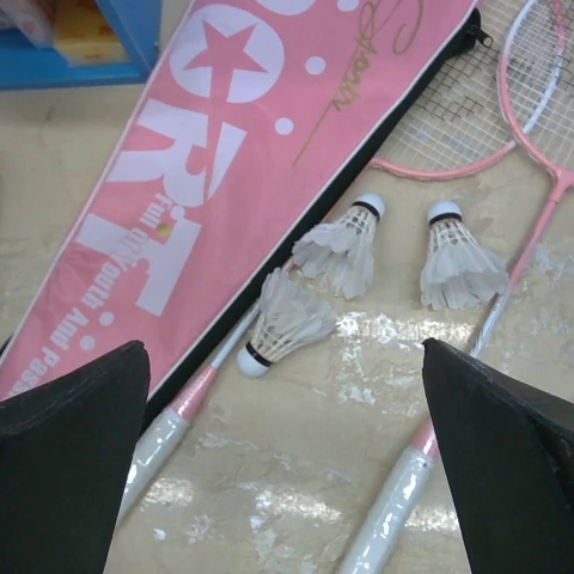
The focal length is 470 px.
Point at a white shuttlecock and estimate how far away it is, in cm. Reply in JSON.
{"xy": [342, 245], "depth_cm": 33.7}
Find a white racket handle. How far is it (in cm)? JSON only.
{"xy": [371, 549], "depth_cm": 33.6}
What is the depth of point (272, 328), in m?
0.351
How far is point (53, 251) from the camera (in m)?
0.416
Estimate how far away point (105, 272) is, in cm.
39.0
